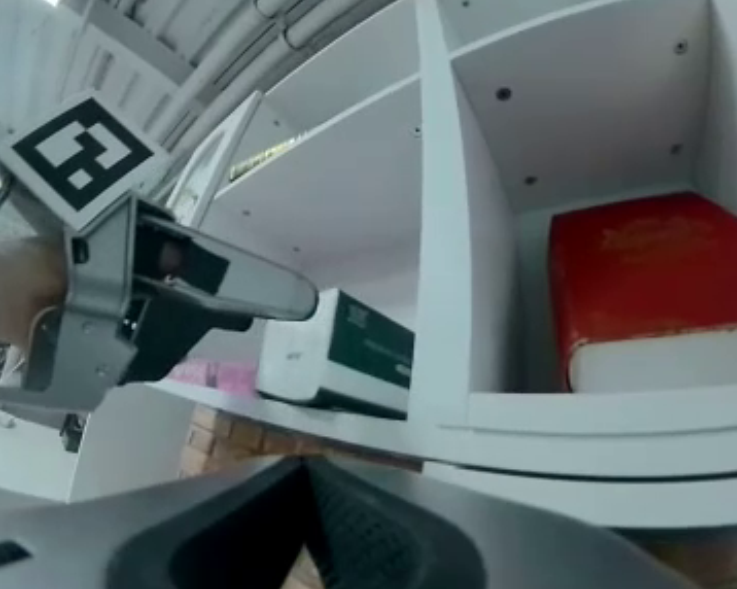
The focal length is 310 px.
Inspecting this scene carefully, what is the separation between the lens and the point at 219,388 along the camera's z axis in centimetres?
27.0

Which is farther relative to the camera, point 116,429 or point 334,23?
point 334,23

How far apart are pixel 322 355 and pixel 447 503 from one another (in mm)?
121

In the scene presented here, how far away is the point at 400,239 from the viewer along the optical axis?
0.527 m

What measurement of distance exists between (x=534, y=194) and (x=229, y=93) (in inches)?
55.52

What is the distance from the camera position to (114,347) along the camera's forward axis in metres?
0.111

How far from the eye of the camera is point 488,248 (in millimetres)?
218

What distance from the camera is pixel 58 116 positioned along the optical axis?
0.085 m

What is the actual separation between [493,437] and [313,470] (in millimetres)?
76

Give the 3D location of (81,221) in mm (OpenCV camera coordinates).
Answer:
(-112, -31, 89)

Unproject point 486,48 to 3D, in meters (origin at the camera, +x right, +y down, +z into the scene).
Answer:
(0.117, -0.218, 0.241)

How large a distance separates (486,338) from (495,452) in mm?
70

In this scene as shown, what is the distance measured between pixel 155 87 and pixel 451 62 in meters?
2.188

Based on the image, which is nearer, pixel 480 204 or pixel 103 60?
pixel 480 204

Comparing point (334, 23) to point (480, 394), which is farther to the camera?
point (334, 23)

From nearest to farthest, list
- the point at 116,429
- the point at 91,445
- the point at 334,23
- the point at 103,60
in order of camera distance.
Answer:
the point at 91,445 → the point at 116,429 → the point at 334,23 → the point at 103,60

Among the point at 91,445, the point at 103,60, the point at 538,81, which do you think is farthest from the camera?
the point at 103,60

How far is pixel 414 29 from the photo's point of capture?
0.468 meters

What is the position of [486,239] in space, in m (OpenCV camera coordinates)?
(0.082, -0.037, 0.215)

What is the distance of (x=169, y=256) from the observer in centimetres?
12.8

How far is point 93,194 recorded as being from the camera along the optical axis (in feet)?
0.307

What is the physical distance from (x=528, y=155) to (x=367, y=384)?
321 mm

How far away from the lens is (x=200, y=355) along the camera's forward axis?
42.7cm
